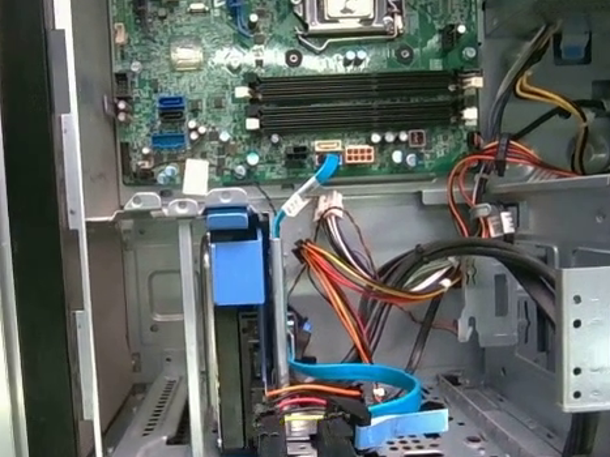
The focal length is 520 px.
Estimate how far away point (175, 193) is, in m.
0.363
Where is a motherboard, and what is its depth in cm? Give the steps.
Location: (277, 47)
Edge pixels: (114, 55), (477, 55)
Size in pixels = 477 - 114 = 363 px
Physical size ≈ 24.8 cm
Depth = focal length * physical size / size in pixels = 520 * 24.8 / 363 = 35.5 cm
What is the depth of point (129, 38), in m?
0.351
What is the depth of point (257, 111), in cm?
33.8
